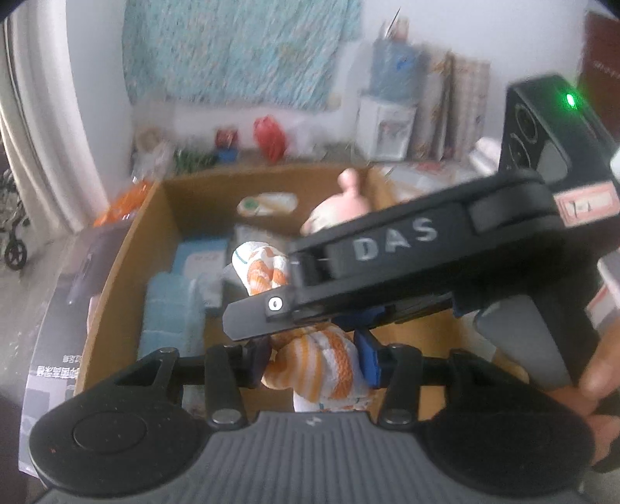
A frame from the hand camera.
[request] Find the depth of the orange-and-white striped rolled towel at column 322, row 368.
1) 7.9 cm 2) 12.4 cm 3) 5.0 cm 4) 19.4 cm
[reply] 2) 12.4 cm
[request] Please report the distance between the lens and the open brown cardboard box at column 128, row 248.
1) 25.2 cm 2) 53.2 cm 3) 11.9 cm 4) 112.6 cm
[reply] 1) 25.2 cm
[request] What distance is point column 127, row 244 from the camera at?
1) 17.2 cm 2) 11.7 cm 3) 25.3 cm
[reply] 3) 25.3 cm
[request] Which of point column 448, row 59 and point column 441, row 346 is at the greater distance from the camera?
1) point column 448, row 59 2) point column 441, row 346
[reply] 1) point column 448, row 59
[request] Which is nearer to us in this shot, point column 171, row 235 or point column 238, row 153?
1) point column 171, row 235 2) point column 238, row 153
[reply] 1) point column 171, row 235
